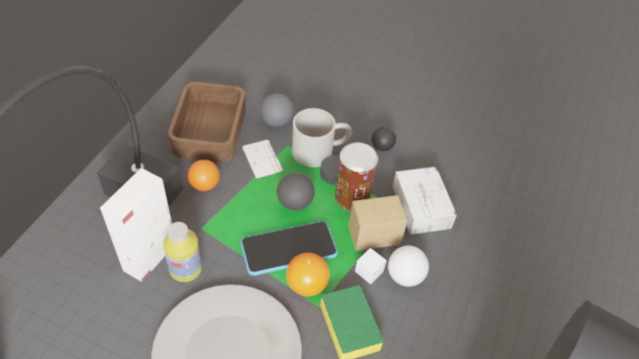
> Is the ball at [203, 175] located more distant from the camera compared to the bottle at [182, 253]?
yes
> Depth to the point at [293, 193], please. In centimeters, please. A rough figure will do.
107 centimeters
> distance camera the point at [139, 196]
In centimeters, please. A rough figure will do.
90 centimeters
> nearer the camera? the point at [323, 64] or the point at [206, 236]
the point at [206, 236]
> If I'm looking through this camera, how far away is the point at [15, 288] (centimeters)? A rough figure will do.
98 centimeters
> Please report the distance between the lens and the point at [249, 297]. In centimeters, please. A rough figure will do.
98 centimeters
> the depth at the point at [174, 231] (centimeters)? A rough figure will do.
94 centimeters
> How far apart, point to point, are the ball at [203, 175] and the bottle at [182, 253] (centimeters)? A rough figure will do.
19 centimeters
